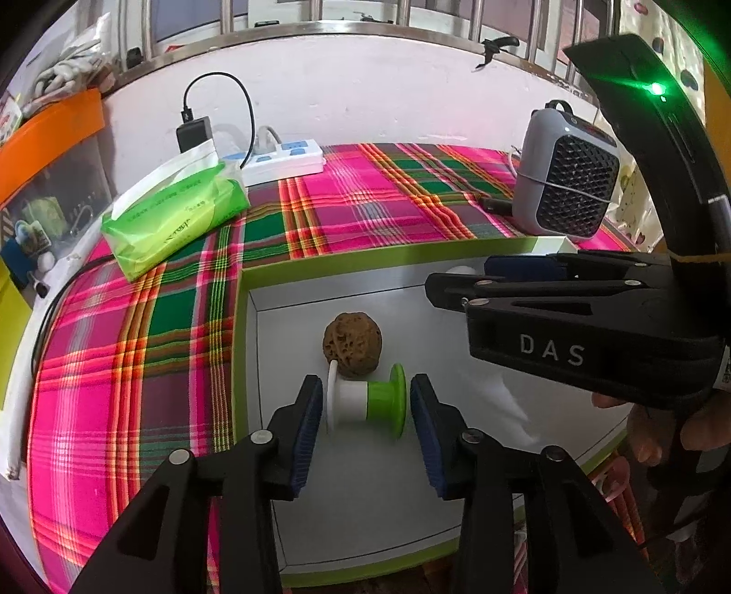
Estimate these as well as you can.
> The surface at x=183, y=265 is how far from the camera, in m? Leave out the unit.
0.198
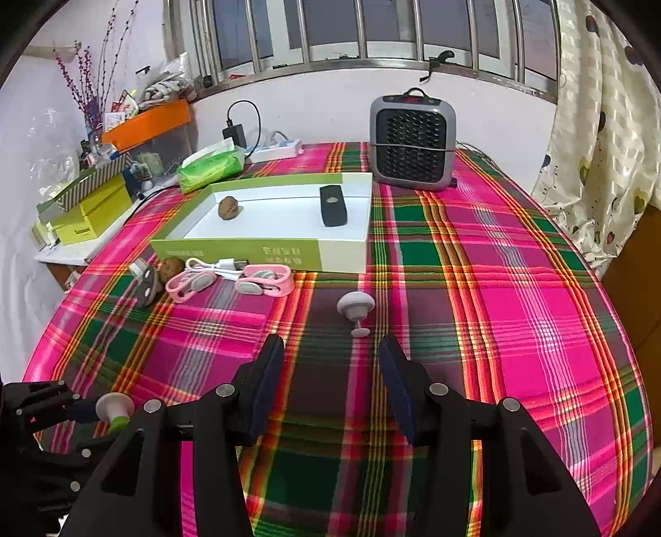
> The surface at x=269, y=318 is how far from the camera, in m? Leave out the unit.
0.192
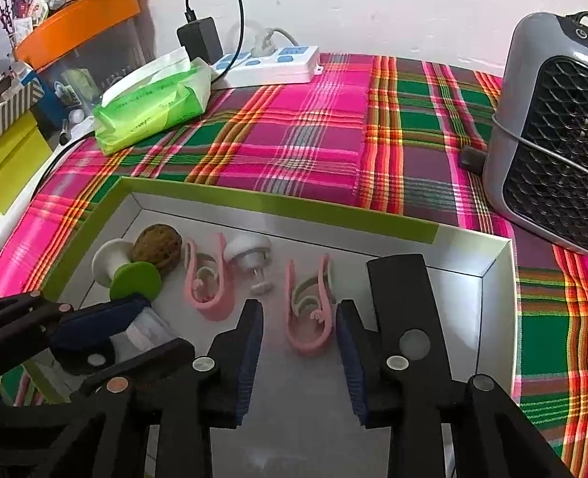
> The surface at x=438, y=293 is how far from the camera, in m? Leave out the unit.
0.132
